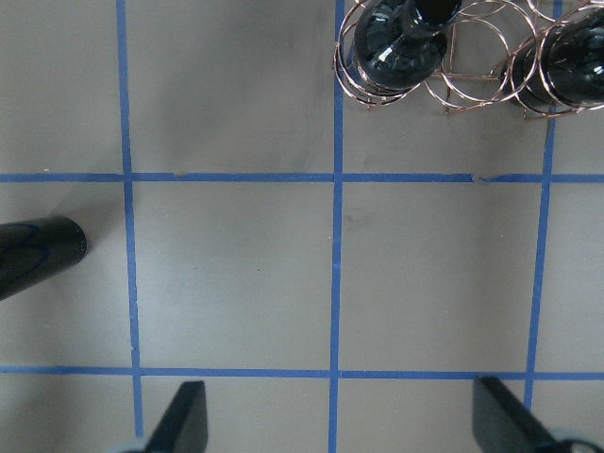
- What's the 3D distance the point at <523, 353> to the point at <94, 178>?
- 0.550 meters
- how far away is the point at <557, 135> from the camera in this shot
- 0.489 meters
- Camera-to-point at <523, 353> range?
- 0.526 meters
